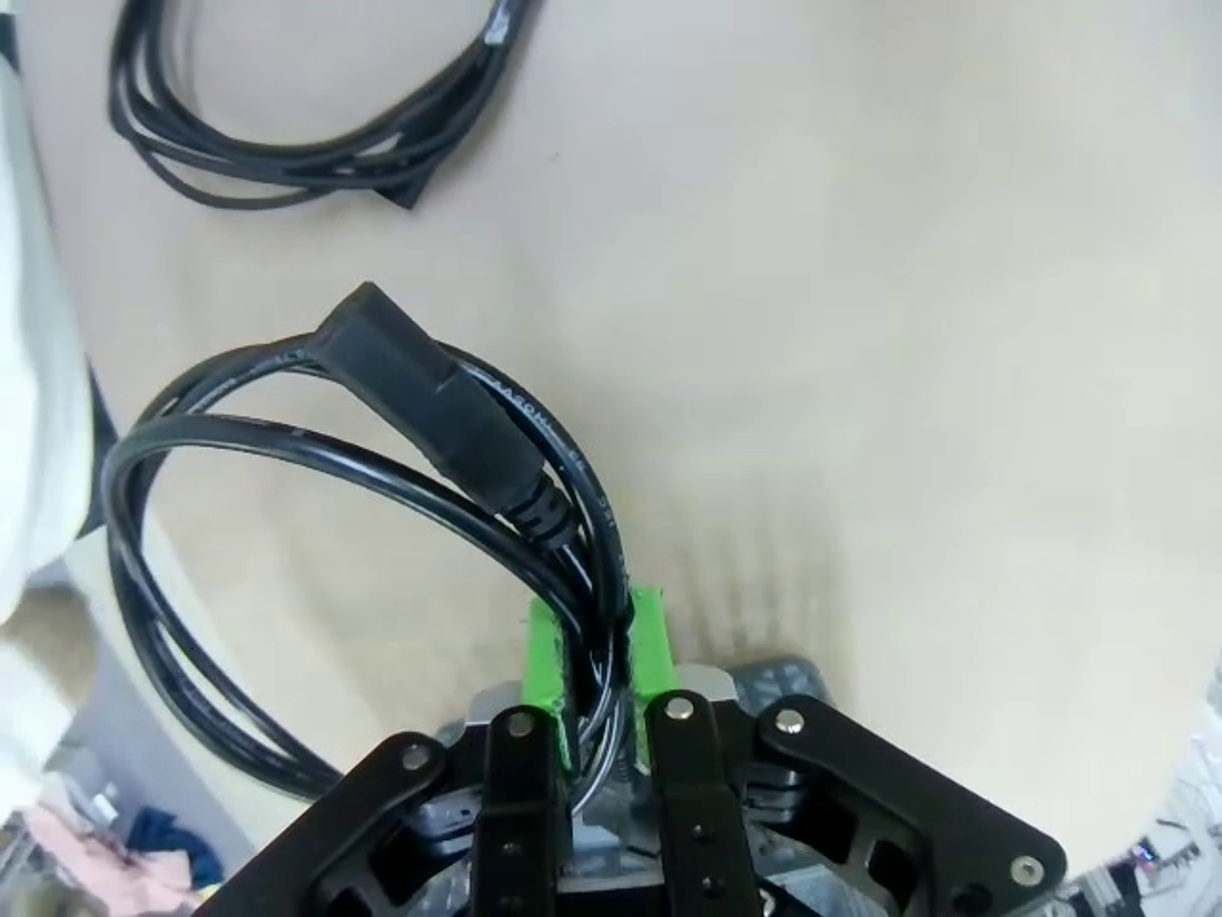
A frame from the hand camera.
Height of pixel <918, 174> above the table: 0.0 cm
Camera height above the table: 25.5 cm
